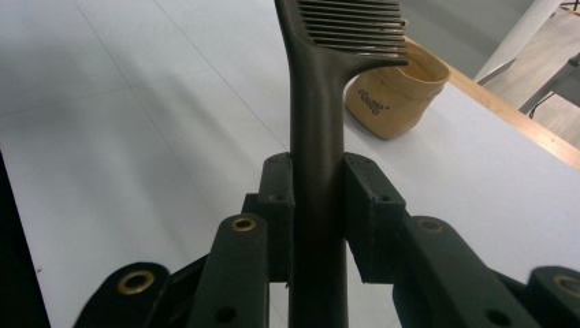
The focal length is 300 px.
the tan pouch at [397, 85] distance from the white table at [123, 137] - 25 centimeters
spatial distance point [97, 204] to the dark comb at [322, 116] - 20 centimeters
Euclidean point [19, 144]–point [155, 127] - 10 centimeters
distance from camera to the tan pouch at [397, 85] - 27 centimeters
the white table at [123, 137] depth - 26 centimeters
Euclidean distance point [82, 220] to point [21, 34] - 25 centimeters
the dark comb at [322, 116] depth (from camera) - 9 centimeters
